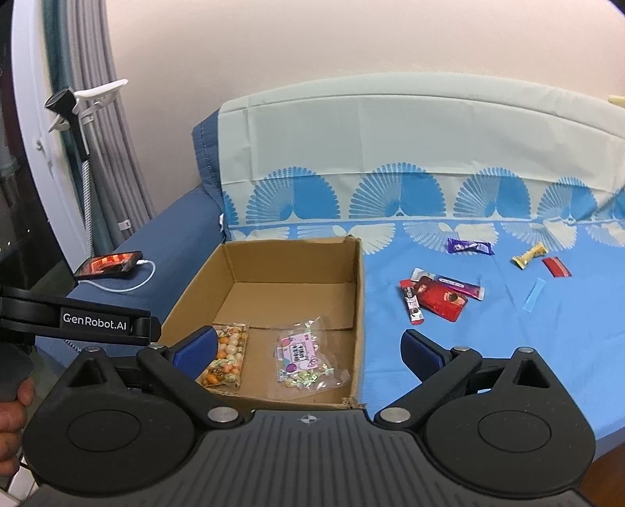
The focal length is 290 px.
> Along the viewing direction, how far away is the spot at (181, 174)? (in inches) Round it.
41 inches.
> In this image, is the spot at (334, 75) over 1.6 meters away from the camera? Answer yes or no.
No.
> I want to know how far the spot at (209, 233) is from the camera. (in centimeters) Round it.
75 centimeters.
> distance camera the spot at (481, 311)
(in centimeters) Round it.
48 centimeters.
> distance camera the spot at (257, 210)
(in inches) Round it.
33 inches.
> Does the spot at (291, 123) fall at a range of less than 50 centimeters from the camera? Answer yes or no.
No.
